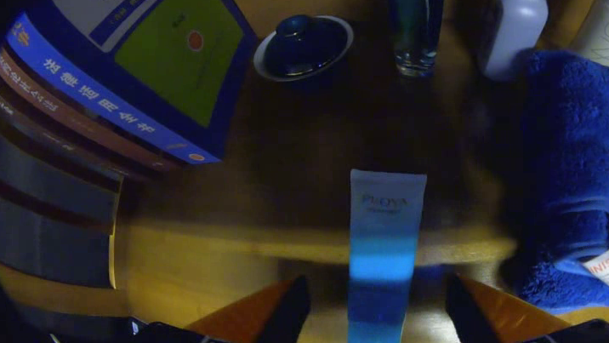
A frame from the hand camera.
### What's the range from the camera to the tall blue bottle at (414, 2) in cm?
roughly 13.3 cm

### So how much further back is the surface at (323, 100) than the surface at (543, 145), then in cm?
roughly 12.8 cm

### How far does the camera sit from the surface at (188, 48) in cm?
roughly 19.6 cm

